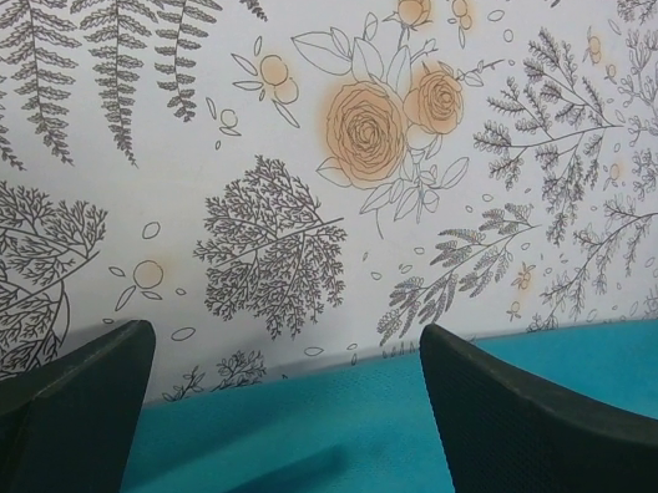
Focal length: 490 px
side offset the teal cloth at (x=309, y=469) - 1.0 cm to the right.
